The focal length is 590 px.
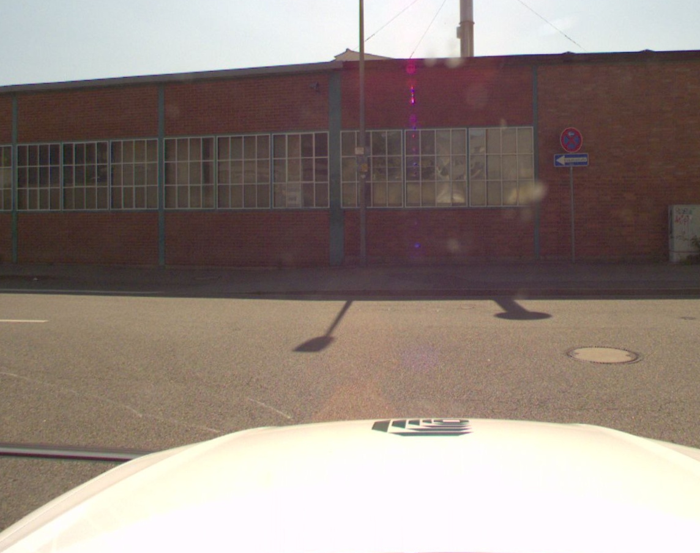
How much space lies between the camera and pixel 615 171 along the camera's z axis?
1381 centimetres

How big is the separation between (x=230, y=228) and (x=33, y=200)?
737cm

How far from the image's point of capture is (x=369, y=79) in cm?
1467

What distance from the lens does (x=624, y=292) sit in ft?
34.7

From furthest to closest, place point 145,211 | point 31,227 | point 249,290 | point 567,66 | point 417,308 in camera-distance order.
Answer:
1. point 31,227
2. point 145,211
3. point 567,66
4. point 249,290
5. point 417,308

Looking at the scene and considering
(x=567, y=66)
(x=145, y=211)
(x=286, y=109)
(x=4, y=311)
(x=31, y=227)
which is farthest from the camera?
(x=31, y=227)

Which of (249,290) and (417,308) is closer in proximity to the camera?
(417,308)

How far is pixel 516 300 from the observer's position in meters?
10.2

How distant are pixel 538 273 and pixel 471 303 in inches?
130

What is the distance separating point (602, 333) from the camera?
7.18 metres

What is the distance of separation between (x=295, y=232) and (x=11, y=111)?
32.0ft

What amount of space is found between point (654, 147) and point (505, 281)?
5.61m

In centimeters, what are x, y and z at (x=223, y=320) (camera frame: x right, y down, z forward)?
(-180, 59, 913)

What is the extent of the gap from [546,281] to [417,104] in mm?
5733

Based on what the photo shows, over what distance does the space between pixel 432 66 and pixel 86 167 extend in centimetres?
1052

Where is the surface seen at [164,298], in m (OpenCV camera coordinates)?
(-3.42, 0.36, 11.88)

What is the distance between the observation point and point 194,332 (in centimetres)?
805

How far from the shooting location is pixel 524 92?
549 inches

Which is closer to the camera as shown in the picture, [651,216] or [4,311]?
[4,311]

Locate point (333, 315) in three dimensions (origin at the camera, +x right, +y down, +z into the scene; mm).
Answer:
(-192, 553, 9220)

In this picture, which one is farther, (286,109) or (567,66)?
(286,109)

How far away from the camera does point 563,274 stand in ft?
40.9

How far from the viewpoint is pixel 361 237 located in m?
14.9
